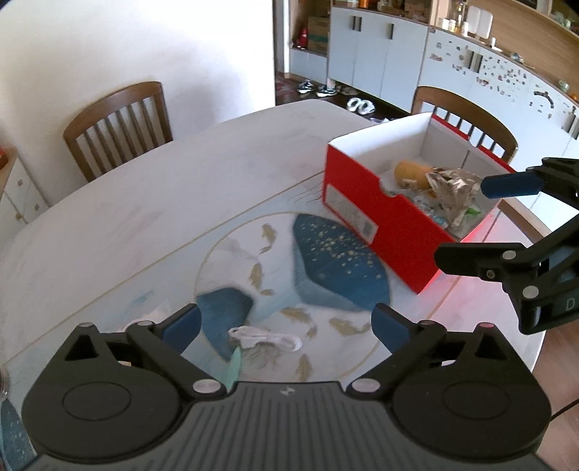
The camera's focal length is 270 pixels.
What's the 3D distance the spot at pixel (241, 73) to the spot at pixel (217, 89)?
around 0.149 meters
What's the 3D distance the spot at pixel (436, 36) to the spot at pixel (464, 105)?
around 1.189 meters
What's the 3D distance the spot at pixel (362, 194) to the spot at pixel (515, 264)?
around 0.255 meters
